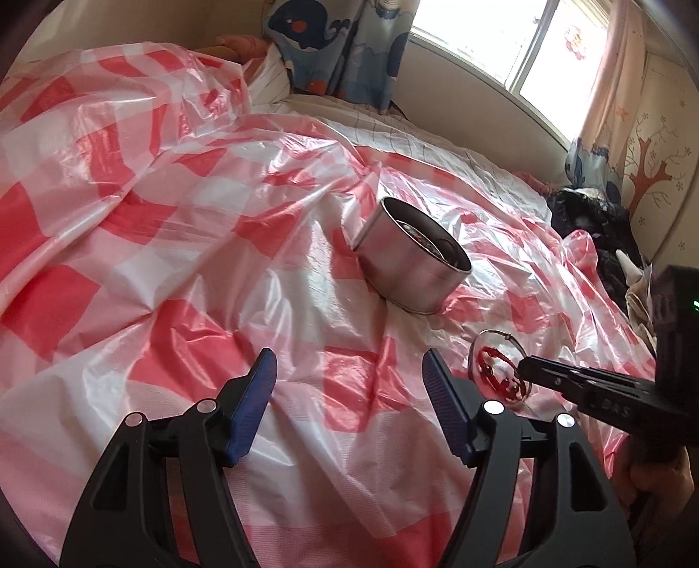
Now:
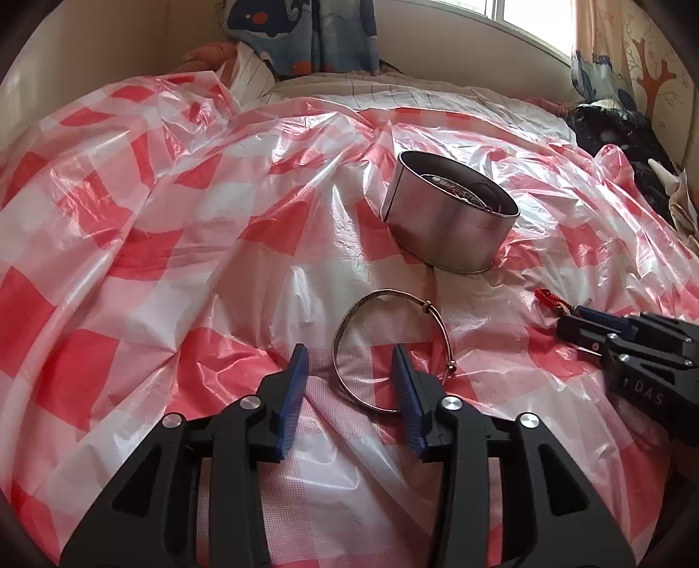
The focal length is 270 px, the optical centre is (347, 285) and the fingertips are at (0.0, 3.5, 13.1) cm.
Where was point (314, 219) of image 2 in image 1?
[296, 233]
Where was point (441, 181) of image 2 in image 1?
[411, 229]
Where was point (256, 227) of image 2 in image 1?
[248, 226]
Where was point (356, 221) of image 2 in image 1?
[330, 244]
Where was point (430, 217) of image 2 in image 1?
[393, 257]
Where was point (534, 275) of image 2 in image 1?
[473, 328]
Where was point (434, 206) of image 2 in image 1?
[399, 249]
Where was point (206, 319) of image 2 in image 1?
[186, 293]
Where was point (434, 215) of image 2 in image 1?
[397, 256]
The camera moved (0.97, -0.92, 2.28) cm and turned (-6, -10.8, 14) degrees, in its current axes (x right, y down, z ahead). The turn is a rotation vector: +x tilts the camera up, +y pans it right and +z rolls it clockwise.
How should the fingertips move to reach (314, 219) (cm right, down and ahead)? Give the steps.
In image 1: (296, 233)
Lens distortion: small
With the camera's turn undone = (296, 233) rotated by (6, 10.8, -14) degrees = (332, 213)
Disparity in x = 332 − 314 = 18 px
Pixels from centre = 332 − 347 = -15 px
Depth = (focal length × move right − pixels from centre × move ahead) / disparity = (270 × 0.97 − (-15) × 2.28) / 18 = (261.9 − (-34.2)) / 18 = 296.1 / 18 = 16.5 cm
Right of the camera = (x − centre x) × depth / focal length = (314 − 347) × 16.5 / 270 = -2.0 cm
Down from the camera = (y − centre y) × depth / focal length = (219 − 285) × 16.5 / 270 = -4.0 cm
Offset = (right, down, depth) − fingertips = (-2.0, -4.0, 16.5) − (0.0, 3.5, 13.1) = (-2.0, -7.5, 3.4) cm
Between the fingers? no
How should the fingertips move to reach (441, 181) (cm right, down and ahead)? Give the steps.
In image 1: (411, 229)
Lens distortion: too large to triangulate
Depth ≈ 19.3 cm
Right of the camera ≈ 7.4 cm
Down from the camera ≈ -8.2 cm
Offset = (right, down, depth) − fingertips = (7.4, -8.2, 19.3) − (0.0, 3.5, 13.1) = (7.4, -11.7, 6.2) cm
Between the fingers? no
